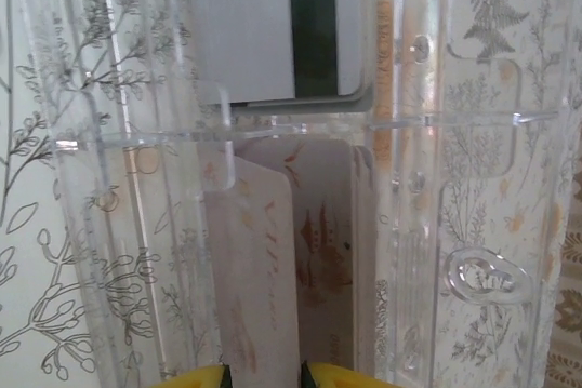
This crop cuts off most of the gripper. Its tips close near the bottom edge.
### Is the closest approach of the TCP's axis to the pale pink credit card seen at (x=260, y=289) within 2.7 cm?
Yes.

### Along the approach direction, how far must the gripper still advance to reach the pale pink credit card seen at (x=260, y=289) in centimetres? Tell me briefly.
Approximately 1.9 cm.

